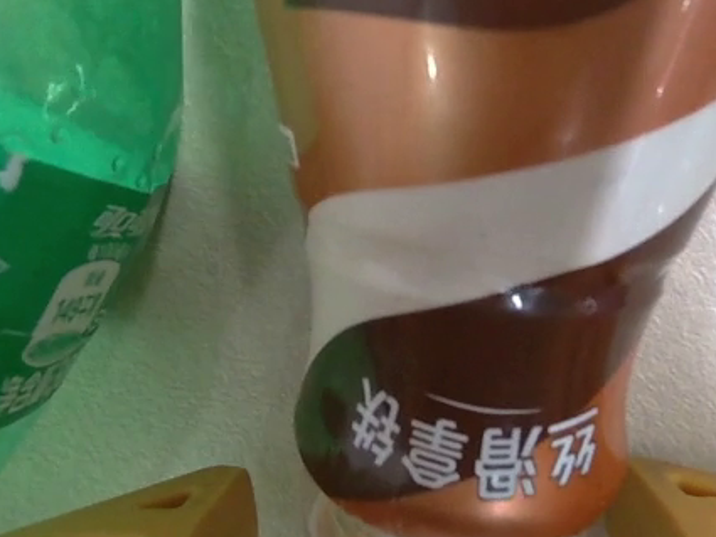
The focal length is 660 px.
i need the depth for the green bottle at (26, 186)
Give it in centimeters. It's 6.5 cm away.
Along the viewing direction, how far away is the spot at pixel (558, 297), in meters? Its depth is about 0.062 m.
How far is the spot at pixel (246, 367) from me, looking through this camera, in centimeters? 10.3 cm, roughly.
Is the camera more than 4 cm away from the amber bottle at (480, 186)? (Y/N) Y.
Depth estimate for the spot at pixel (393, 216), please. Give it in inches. Roughly 2.4 in from the viewpoint.
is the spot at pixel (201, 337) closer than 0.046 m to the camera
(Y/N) N.
